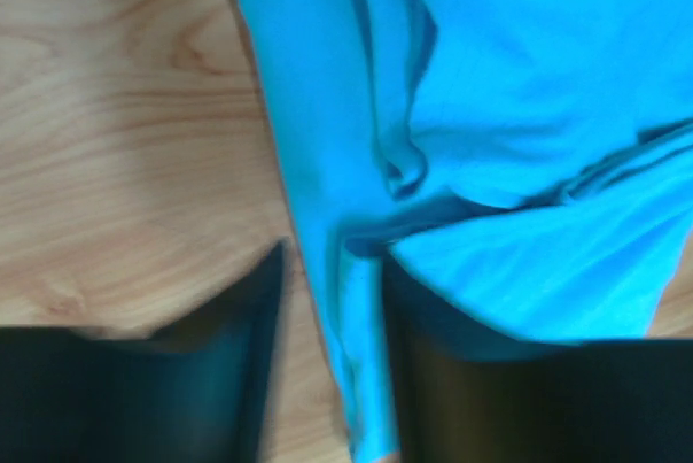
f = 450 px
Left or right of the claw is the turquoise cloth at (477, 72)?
right
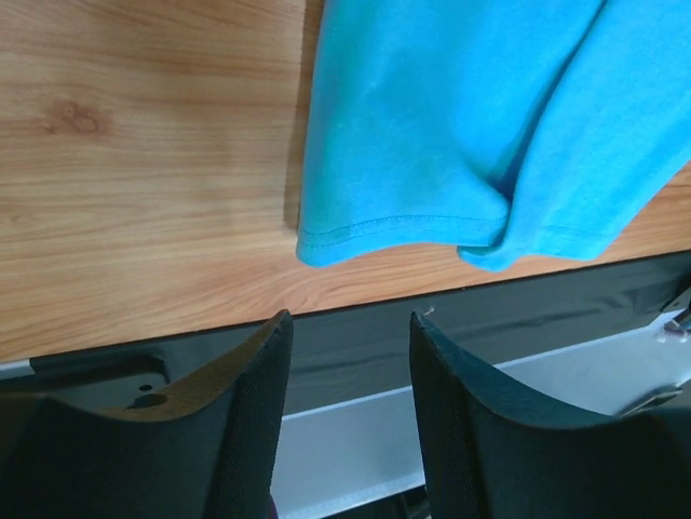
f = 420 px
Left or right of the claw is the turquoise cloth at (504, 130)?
right
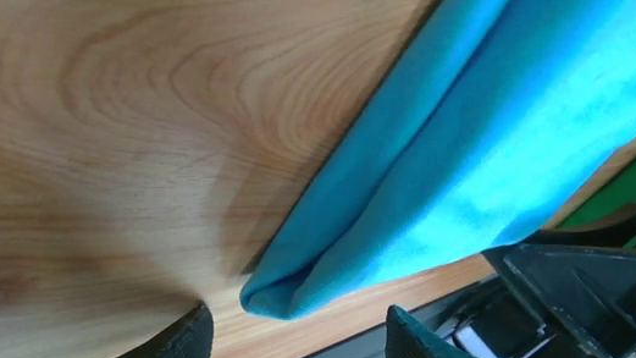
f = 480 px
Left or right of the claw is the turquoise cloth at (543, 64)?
right
